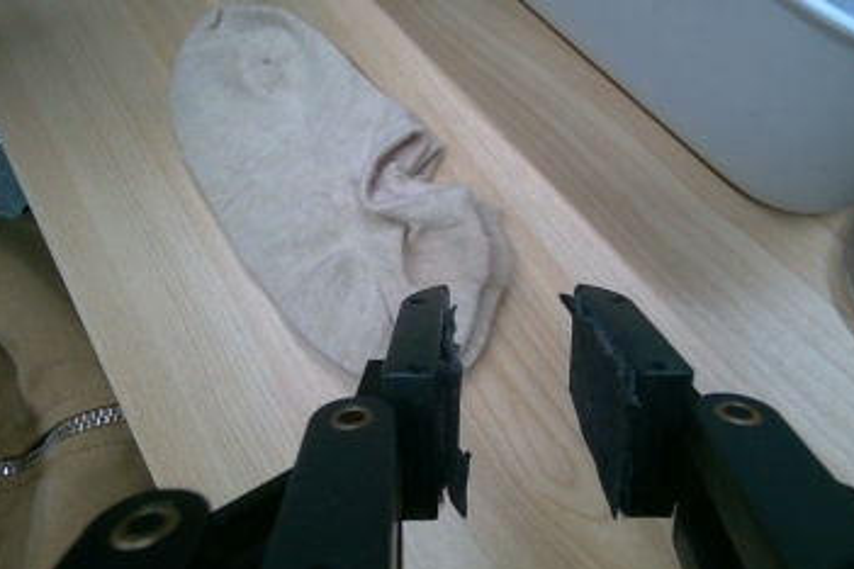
What's the z-distance of the sock @ (317, 183) from the camera?

20.9 cm

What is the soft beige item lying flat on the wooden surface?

It is a low-cut sock.

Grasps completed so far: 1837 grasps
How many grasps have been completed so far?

1837 grasps

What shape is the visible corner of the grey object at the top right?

The corner is rounded.

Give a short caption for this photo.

Gripper reaching toward a beige sock

is the sock @ (317, 183) thinner than 4.9 cm across

no

